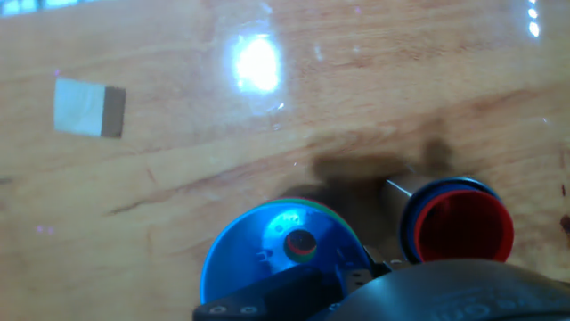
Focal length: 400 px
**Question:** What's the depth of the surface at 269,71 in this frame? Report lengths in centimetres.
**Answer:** approximately 43.9 cm

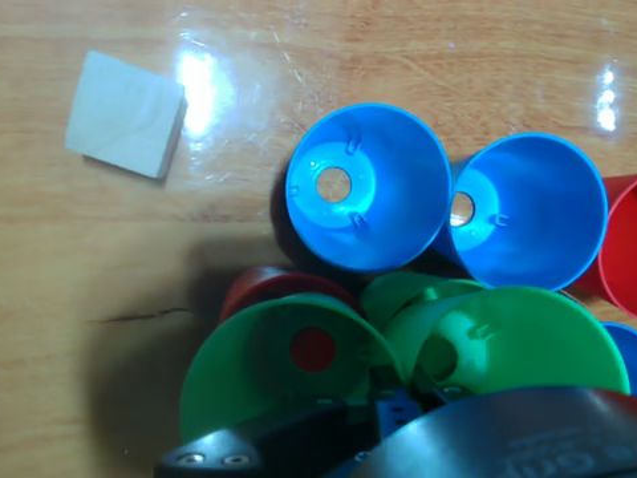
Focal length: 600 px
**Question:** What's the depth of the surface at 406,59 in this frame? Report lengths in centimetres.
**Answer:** approximately 36.1 cm

